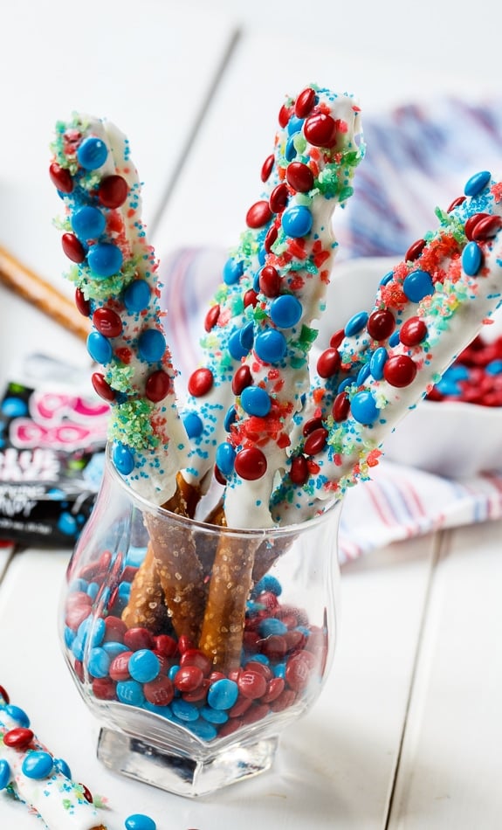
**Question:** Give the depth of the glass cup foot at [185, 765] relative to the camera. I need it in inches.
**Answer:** Approximately 21.7 in.

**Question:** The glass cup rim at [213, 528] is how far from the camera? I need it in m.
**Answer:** 0.505 m from the camera.

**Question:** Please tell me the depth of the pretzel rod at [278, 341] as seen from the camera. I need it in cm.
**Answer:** 48.6 cm, roughly.

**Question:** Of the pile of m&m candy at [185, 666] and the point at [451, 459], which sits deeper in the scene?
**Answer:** The point at [451, 459] is the more distant one.

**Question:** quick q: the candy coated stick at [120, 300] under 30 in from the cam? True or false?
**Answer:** true

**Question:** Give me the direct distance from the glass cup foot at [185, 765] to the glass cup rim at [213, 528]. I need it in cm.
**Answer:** Best guess: 8.9 cm.

